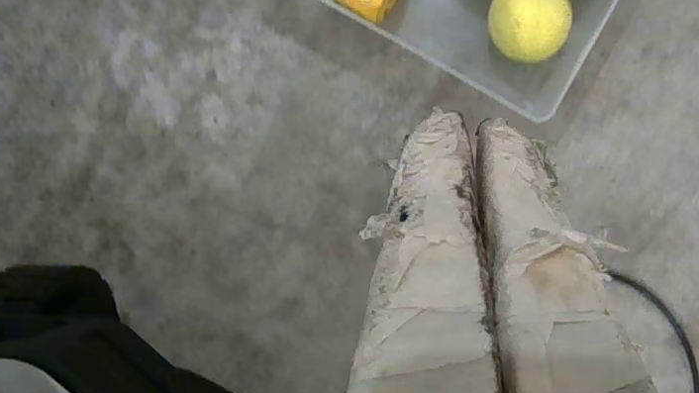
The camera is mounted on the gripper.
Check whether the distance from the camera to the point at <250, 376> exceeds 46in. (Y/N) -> N.
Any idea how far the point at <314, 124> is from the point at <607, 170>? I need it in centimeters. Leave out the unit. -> 25.2
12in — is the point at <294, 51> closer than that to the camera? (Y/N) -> N.
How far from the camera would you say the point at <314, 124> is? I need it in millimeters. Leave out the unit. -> 553
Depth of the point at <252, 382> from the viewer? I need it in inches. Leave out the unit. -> 22.9
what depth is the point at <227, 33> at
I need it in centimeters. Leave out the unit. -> 55.7
